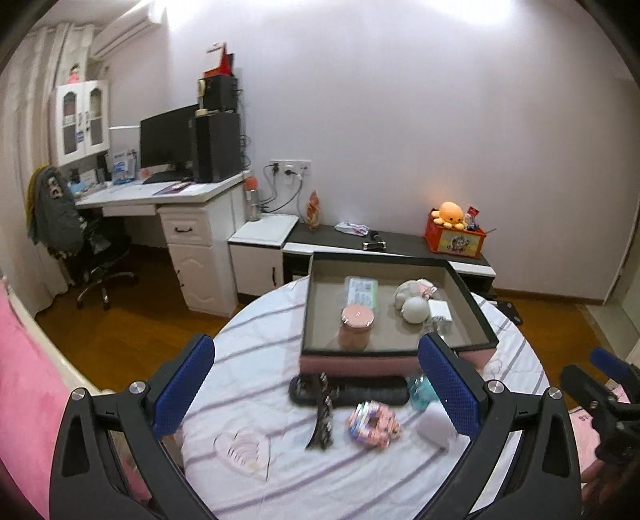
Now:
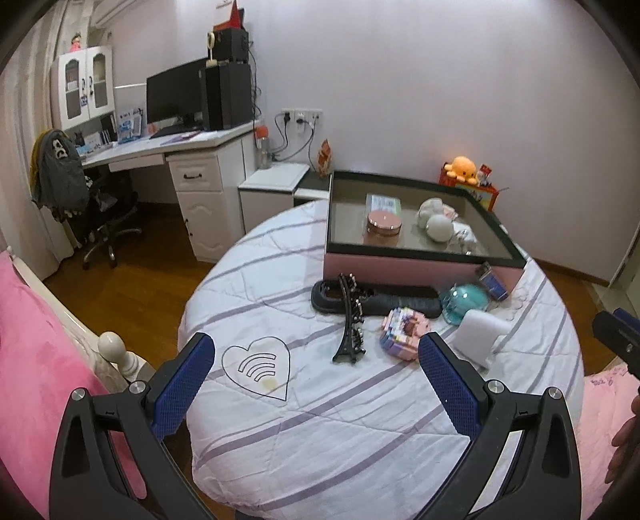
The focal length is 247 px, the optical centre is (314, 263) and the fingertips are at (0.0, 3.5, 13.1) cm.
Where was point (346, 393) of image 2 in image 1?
[317, 474]
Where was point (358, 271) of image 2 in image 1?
[330, 369]
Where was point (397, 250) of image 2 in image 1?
[368, 353]
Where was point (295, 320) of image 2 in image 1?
[274, 413]
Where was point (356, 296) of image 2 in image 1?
[328, 393]
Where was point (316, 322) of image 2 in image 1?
[292, 415]
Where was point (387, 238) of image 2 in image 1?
[359, 334]
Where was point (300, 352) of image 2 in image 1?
[278, 440]
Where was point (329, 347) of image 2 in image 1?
[303, 437]
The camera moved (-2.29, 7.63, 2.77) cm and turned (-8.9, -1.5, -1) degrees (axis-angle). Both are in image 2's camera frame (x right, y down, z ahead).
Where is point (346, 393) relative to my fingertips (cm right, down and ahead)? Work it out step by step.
Match in image 1: (317, 474)
Lens distortion: too large to triangulate
Estimated depth: about 18.8 cm
Right of the camera: about 2.7 cm
Down from the camera: about 11.1 cm
Offset = (right, down, depth) - fingertips = (2.7, 11.1, 18.8) - (0.0, 3.5, 13.1) = (2.7, 7.6, 5.7) cm
Is that point where the fingertips would close? no
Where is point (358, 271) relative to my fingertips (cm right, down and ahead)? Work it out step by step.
Match in image 1: (330, 369)
Lens distortion: too large to triangulate
Estimated depth: about 27.5 cm
Right of the camera = (x - centre x) * depth / focal length = (358 - 314) * 27.5 / 247 = 4.9 cm
Down from the camera = (y - centre y) * depth / focal length = (271 - 263) * 27.5 / 247 = 0.9 cm
Offset = (right, down, depth) - fingertips = (4.9, 0.9, 27.5) - (0.0, 3.5, 13.1) = (4.9, -2.6, 14.4) cm
Is that point where the fingertips would close? no
